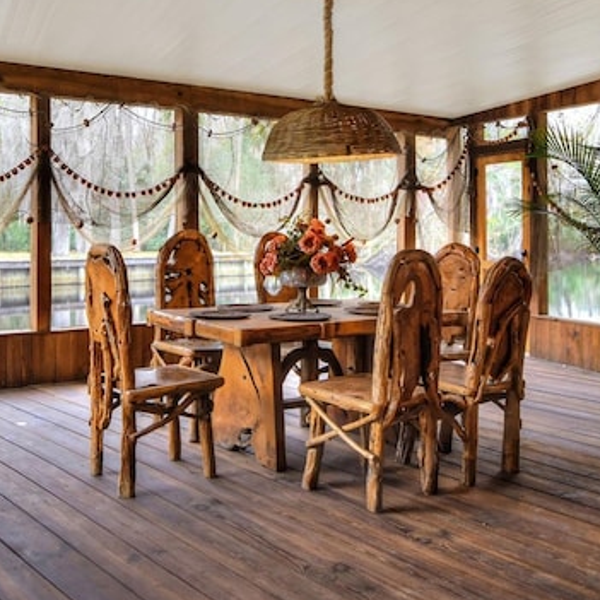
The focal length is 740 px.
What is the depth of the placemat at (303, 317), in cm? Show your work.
Edge pixels: (269, 316), (330, 316)
Physical size ≈ 30.0 cm
Size in pixels = 330 − 269 = 61 px
Depth = focal length × physical size ÷ size in pixels = 740 × 30.0 ÷ 61 = 363.9 cm
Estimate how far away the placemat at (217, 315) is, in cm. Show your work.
Edge pixels: (192, 314), (249, 316)
Physical size ≈ 29.1 cm
Size in pixels = √((249 − 192)² + (316 − 314)²) = 57 px
Depth = focal length × physical size ÷ size in pixels = 740 × 29.1 ÷ 57 = 377.8 cm
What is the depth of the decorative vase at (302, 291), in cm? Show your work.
Edge pixels: (278, 277), (326, 277)
Physical size ≈ 24.3 cm
Size in pixels = 326 − 278 = 48 px
Depth = focal length × physical size ÷ size in pixels = 740 × 24.3 ÷ 48 = 374.6 cm
